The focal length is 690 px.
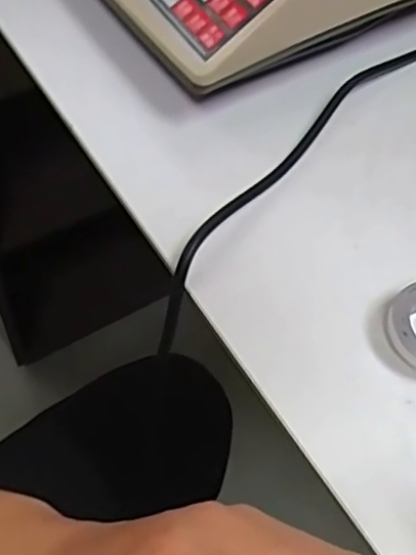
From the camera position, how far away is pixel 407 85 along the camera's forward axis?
1.462 ft

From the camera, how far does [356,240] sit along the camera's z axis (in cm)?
38.1

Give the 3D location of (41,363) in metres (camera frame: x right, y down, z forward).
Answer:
(-0.266, 0.136, 1.115)

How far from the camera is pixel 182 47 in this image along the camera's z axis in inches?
15.45

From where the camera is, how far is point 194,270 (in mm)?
356

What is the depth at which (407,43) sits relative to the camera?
473 millimetres

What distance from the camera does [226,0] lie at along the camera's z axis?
388mm

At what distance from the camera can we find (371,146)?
0.410 metres

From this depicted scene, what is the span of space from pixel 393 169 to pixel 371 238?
0.052 m

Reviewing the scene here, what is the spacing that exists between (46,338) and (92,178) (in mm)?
365

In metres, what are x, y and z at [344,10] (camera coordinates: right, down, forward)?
(0.080, -0.156, 0.399)

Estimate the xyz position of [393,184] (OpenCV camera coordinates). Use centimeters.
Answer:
(10.9, -5.4, 40.1)

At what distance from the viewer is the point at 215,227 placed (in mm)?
366

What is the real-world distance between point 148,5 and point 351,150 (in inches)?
5.90

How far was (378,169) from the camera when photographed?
0.404 meters
